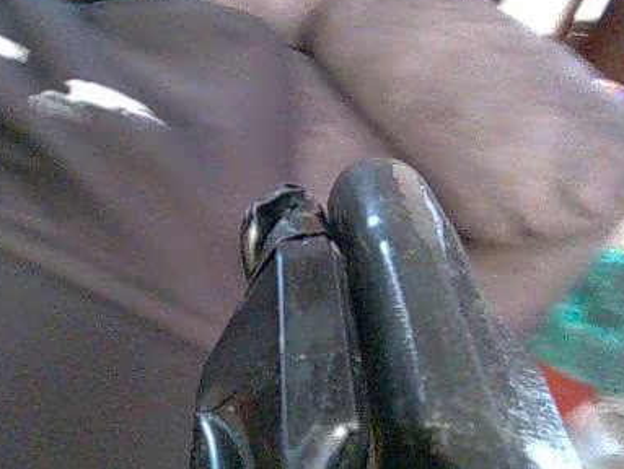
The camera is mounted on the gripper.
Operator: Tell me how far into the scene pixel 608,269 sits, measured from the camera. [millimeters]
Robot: Approximately 956 mm.
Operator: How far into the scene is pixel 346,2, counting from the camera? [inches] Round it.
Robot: 39 in or so.
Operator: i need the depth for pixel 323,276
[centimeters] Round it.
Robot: Roughly 7 cm.
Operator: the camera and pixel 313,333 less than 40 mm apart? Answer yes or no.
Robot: no
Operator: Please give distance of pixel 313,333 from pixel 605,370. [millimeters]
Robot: Best guess: 942 mm.
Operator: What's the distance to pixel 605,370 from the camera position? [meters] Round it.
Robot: Maybe 0.90 m.
